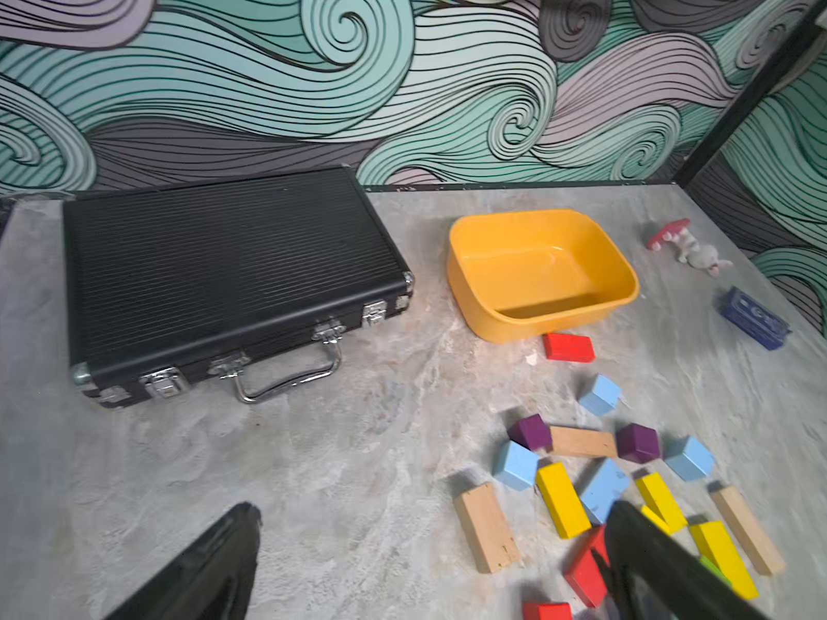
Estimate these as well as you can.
Tell me which way, left or right, the TCP should go for the case located at x=215, y=274.
A. left
B. right
A
I need to know whether the blue cube located at x=515, y=470 is less than 120 millimetres from the hand's fingertips.
A. No
B. Yes
A
how far in front of the tool tip is the case located at x=215, y=274, along the approach
A. 469 millimetres
B. 252 millimetres
C. 136 millimetres
D. 872 millimetres
B
